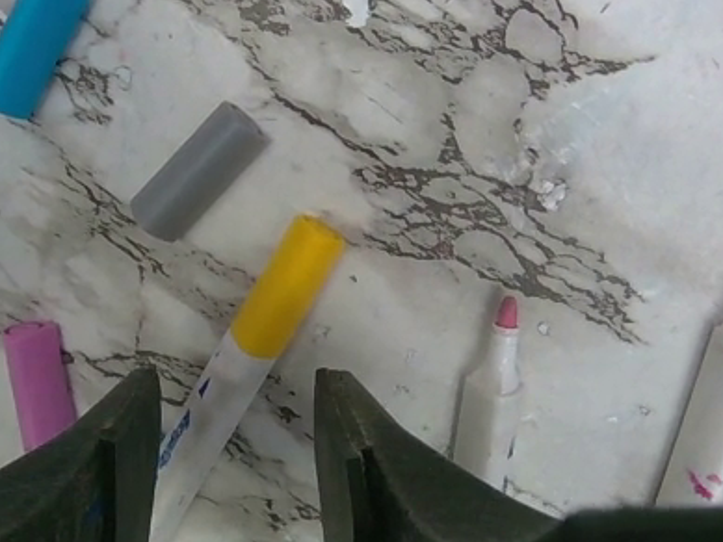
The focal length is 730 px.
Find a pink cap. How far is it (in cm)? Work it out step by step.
Position in the image: (47, 411)
Endpoints: (13, 388), (68, 378)
Apparent size = √((68 − 13)² + (388 − 378)²) = 56 px
True size ≈ 1.2 cm
Depth = focal length × true size / apparent size = 730 × 1.2 / 56 = 15.6 cm
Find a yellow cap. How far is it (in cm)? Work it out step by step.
Position in the image: (287, 290)
Endpoints: (248, 353), (325, 226)
Apparent size = √((325 − 248)² + (353 − 226)²) = 149 px
True size ≈ 3.2 cm
Depth = focal length × true size / apparent size = 730 × 3.2 / 149 = 15.7 cm
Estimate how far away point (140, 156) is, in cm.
15.8
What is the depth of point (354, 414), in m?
0.113
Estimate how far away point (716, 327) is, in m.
0.151
